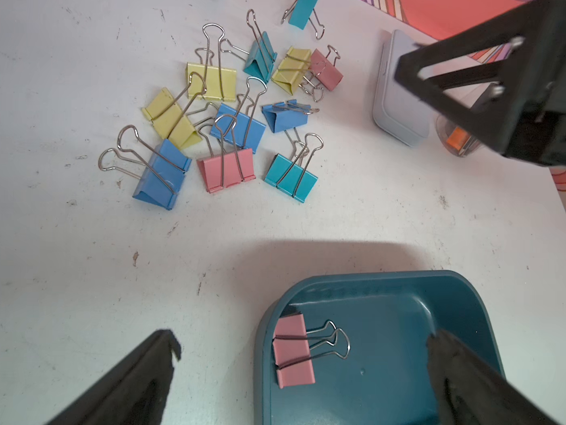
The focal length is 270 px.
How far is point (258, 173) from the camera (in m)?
0.297
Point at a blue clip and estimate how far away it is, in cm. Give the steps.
Position in the image: (150, 191)
Edges: (151, 203), (177, 148)
Apparent size = sqrt((177 - 151)^2 + (203 - 148)^2) = 61 px
Physical size ≈ 5.3 cm
Depth = focal length * physical size / apparent size = 270 * 5.3 / 61 = 23.5 cm
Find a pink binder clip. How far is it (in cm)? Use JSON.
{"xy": [293, 356], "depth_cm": 22.4}
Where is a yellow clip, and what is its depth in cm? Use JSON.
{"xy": [288, 75], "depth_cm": 33.7}
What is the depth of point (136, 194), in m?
0.226
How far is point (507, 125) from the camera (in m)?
0.138
